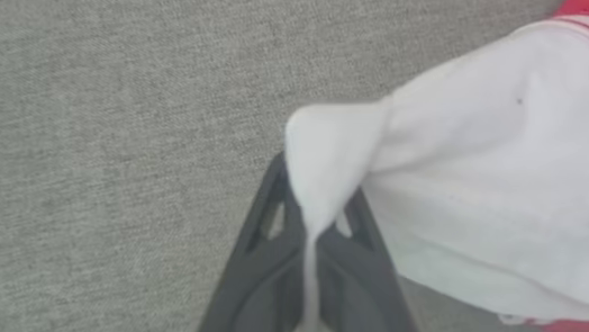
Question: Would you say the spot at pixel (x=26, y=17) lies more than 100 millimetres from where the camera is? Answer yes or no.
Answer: yes

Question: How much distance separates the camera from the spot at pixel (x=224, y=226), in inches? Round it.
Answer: 7 inches

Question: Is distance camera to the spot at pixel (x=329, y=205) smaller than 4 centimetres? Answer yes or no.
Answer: no

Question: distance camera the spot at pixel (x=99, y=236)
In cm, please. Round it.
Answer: 17 centimetres

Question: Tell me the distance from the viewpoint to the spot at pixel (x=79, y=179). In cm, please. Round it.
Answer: 17 centimetres

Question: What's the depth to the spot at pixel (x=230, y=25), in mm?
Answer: 185 millimetres

